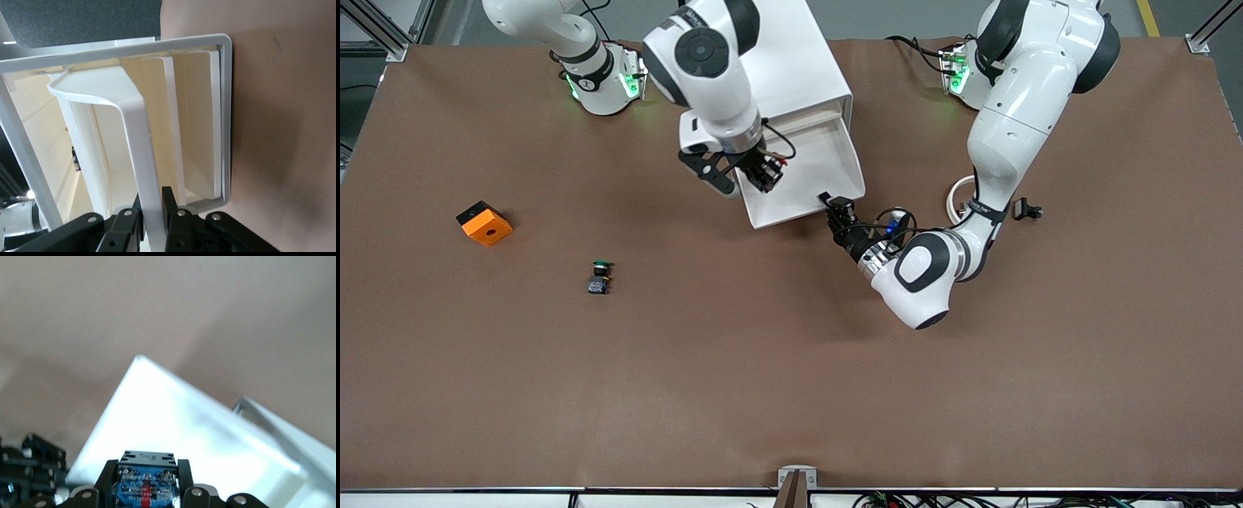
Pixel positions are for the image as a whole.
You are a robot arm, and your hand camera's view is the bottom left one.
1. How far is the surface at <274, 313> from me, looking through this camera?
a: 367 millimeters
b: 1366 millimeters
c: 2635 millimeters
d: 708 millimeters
a: 367 millimeters
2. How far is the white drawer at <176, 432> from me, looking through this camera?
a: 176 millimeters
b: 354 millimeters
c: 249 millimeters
b: 354 millimeters
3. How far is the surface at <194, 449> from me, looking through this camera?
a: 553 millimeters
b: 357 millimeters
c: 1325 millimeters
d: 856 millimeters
b: 357 millimeters
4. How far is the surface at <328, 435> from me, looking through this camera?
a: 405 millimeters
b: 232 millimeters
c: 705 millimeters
a: 405 millimeters
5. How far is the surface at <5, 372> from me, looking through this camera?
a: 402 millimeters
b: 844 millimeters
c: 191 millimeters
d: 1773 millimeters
a: 402 millimeters
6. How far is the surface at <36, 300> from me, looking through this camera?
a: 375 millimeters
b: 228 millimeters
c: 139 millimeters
a: 375 millimeters
